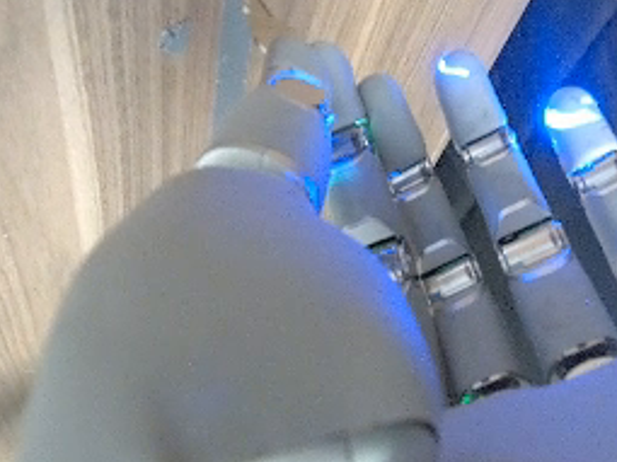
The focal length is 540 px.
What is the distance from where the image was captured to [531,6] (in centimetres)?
43.5

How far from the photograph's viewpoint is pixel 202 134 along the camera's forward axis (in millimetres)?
325

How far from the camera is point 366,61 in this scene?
0.362 meters

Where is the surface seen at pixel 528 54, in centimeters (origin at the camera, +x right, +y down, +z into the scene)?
(19.3, -14.1, 44.9)

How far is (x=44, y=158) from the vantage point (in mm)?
275

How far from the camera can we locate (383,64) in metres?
0.376

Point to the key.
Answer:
(252, 1)

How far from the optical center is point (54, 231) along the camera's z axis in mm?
317

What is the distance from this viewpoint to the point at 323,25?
313mm

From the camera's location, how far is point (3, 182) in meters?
0.273
